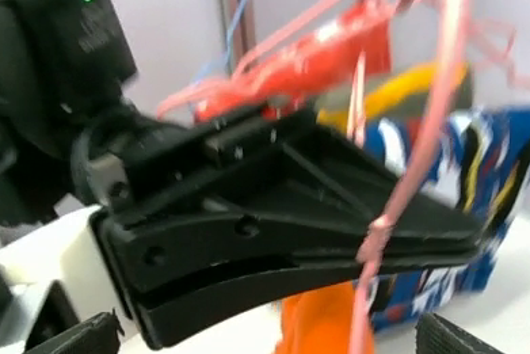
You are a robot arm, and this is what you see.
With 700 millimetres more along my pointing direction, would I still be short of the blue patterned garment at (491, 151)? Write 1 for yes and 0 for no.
0
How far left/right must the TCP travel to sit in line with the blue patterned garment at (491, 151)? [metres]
0.208 right
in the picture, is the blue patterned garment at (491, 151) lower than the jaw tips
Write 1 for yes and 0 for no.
0
